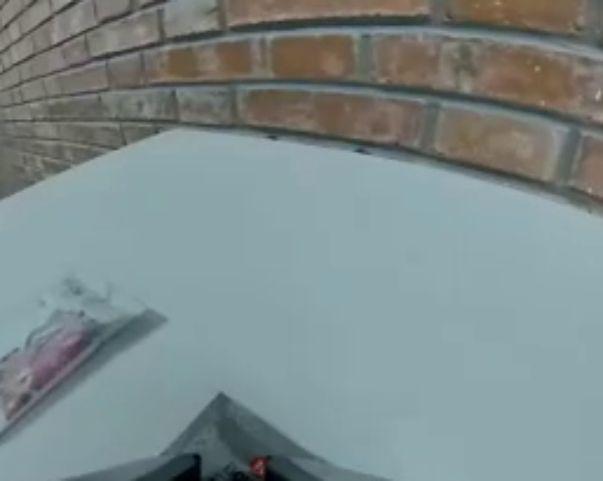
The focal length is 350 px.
Input: Roughly how far is the white tabletop at [522, 339] from the spot at pixel [522, 299] in the actual scene? [inches]
Output: ~1.2 inches
Input: I need to know: is the white tabletop at [522, 339] over 3 inches from the camera?
Output: yes
Input: Distance of the spot at pixel [95, 97] from the lens? [inches]
Output: ~23.9 inches
Input: Judging from the image, how far is the spot at pixel [87, 381] from the spot at pixel [165, 240]? [inches]
Output: ~4.7 inches
Input: Has the spot at pixel [87, 381] got more than 12 inches of space between it and the camera?
Output: no
Input: the depth at the spot at pixel [165, 240]? [inches]
Output: ~9.0 inches
